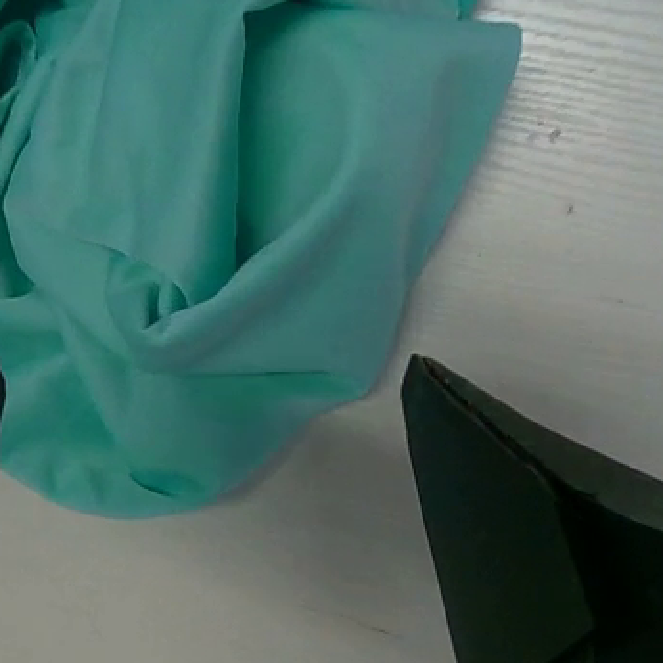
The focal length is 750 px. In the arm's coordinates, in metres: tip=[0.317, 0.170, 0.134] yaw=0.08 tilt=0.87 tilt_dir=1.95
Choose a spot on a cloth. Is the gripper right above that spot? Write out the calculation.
Cloth: pixel (152, 87)
Where the gripper would land: (286, 335)
Offset right in the picture ≈ -0.028 m
Offset up in the picture ≈ 0.064 m
Picture right, in the arm's axes = (cos(yaw), sin(yaw)) = (cos(0.08), sin(0.08)) = (0.997, 0.080)
Picture up, in the arm's axes = (-sin(yaw), cos(yaw)) = (-0.080, 0.997)
Move = offset right · picture right + offset up · picture up = -0.028 · (0.997, 0.080) + 0.064 · (-0.080, 0.997) = (-0.033, 0.062) m
Target = tip + move = (0.317, 0.170) + (-0.033, 0.062) = (0.284, 0.232) m
Length of the move = √((-0.033)² + 0.062²) = 0.070 m
Lined up (within 0.02 m)? 0.070 ≥ 0.02, so no
